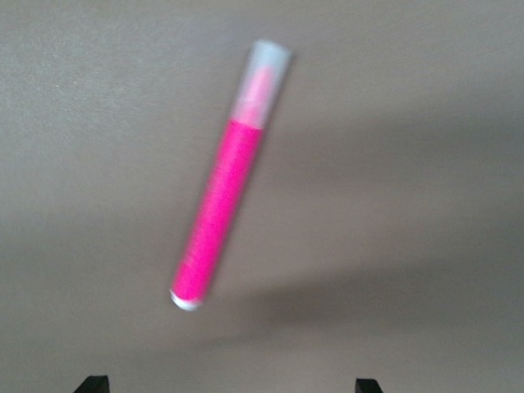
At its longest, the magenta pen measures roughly 0.139 metres.
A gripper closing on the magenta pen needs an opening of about 0.018 metres.
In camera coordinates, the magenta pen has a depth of 0.201 metres.
